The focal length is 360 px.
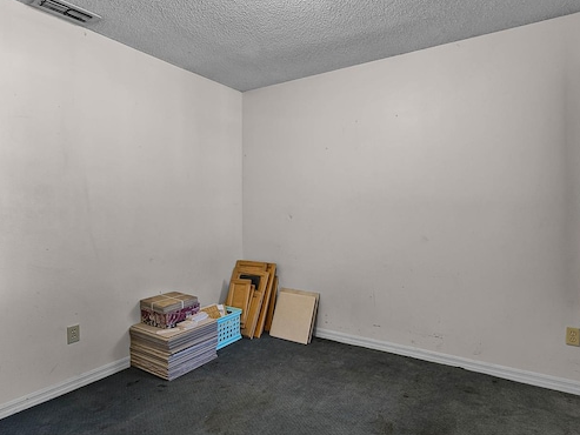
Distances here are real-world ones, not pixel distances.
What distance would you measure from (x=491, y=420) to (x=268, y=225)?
2.40 m

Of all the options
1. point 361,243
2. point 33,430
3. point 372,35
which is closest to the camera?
point 33,430

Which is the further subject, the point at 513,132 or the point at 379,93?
the point at 379,93

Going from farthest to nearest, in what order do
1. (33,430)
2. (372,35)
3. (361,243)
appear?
(361,243) → (372,35) → (33,430)

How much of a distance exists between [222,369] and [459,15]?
2940 mm

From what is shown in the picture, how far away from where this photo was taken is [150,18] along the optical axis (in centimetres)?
235

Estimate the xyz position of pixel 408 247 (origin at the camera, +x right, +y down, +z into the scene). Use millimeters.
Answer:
(959, 239, 2832)

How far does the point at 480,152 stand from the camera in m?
2.50

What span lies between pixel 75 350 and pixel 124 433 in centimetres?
80

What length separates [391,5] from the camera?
6.94ft

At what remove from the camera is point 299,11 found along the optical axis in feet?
7.23

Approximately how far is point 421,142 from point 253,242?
1942 millimetres

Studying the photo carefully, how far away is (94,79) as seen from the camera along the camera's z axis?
2.61 meters

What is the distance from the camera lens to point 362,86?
3.00 m

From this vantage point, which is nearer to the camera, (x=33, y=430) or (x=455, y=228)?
(x=33, y=430)

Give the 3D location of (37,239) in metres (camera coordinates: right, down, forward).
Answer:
(-1.56, 0.13, 2.35)

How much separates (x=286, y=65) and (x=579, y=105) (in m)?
2.17

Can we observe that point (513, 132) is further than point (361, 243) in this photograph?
No

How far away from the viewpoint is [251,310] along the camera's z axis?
11.1 ft

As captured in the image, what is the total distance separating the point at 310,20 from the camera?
2318 millimetres

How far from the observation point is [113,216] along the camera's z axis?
2739 mm

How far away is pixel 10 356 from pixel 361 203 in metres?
2.57

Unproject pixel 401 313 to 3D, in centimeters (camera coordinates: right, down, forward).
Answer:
(91, 78, 288)
